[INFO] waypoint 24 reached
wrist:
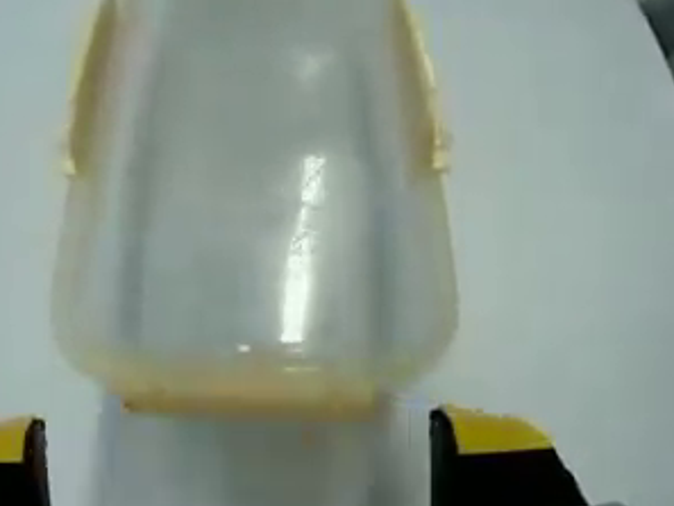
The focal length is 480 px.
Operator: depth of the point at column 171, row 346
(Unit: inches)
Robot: Somewhere near 7.2in.
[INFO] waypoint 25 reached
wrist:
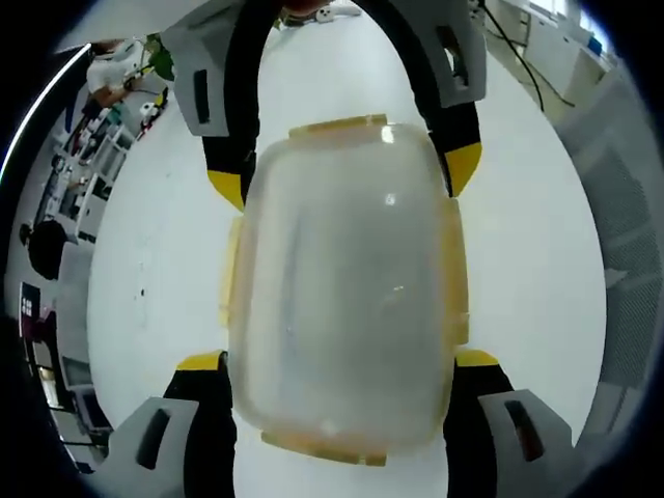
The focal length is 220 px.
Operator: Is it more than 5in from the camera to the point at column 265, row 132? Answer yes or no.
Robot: Yes
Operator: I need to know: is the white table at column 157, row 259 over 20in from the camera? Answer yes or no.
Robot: No
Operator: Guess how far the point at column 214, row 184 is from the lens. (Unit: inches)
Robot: The depth is 4.3in.
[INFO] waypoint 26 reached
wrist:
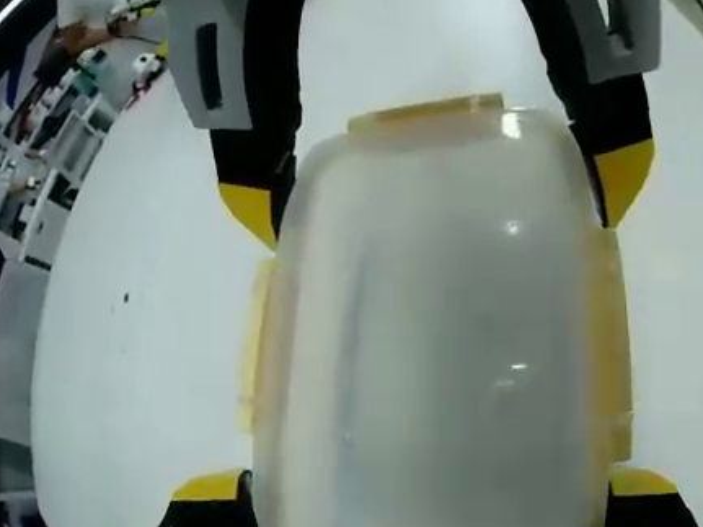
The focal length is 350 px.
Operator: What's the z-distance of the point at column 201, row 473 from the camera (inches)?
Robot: It's about 7.7in away.
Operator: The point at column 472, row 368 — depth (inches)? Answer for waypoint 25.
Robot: Somewhere near 2.7in.
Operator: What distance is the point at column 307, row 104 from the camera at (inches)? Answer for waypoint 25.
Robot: Maybe 9.4in.
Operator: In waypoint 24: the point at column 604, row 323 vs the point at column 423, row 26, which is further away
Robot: The point at column 423, row 26, it's more distant.
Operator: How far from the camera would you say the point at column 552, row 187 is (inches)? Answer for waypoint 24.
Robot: About 8.8in from the camera.
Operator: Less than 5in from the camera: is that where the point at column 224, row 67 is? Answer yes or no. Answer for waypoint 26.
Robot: Yes
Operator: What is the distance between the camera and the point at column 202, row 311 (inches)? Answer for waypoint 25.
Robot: 7.6in.
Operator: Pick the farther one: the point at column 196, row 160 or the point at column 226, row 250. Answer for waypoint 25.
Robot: The point at column 196, row 160, by depth.
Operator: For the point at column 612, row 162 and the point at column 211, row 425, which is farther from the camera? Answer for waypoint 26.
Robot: the point at column 211, row 425
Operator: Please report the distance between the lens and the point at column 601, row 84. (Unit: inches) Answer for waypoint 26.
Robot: 2.5in from the camera.
